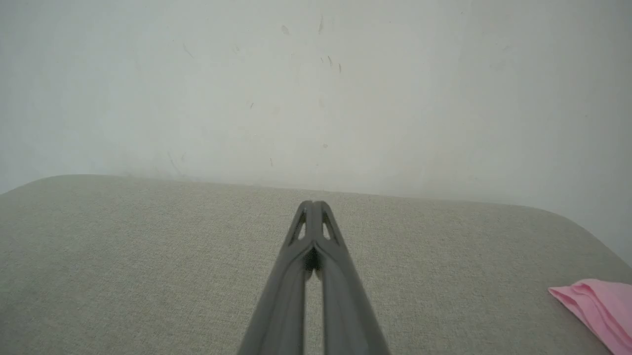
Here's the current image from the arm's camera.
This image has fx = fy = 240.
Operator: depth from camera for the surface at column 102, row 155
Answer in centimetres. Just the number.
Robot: 64.2
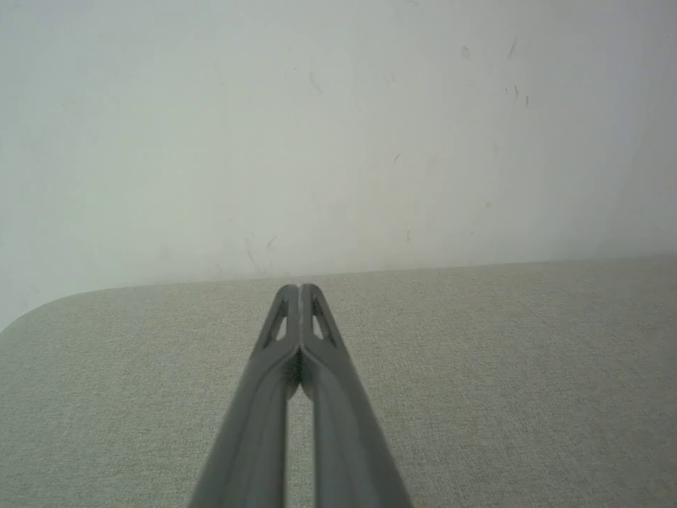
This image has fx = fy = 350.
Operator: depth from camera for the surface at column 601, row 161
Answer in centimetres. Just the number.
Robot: 55.6
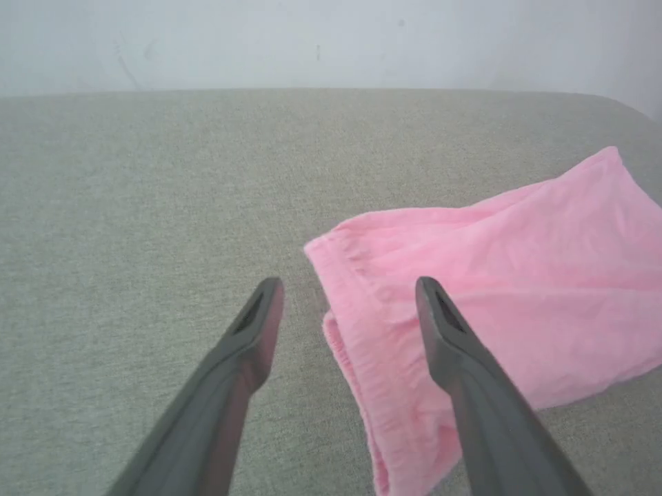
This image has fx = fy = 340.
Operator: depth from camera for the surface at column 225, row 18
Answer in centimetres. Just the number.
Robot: 44.5
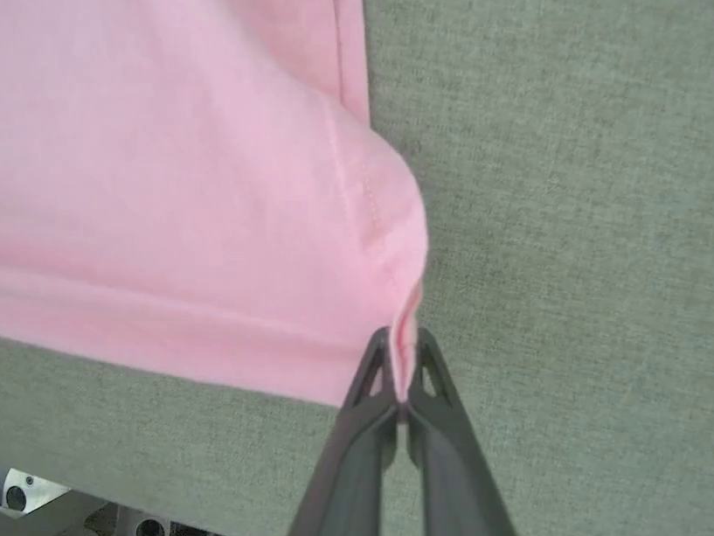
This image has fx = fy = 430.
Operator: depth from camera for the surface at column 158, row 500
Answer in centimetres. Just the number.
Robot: 15.7
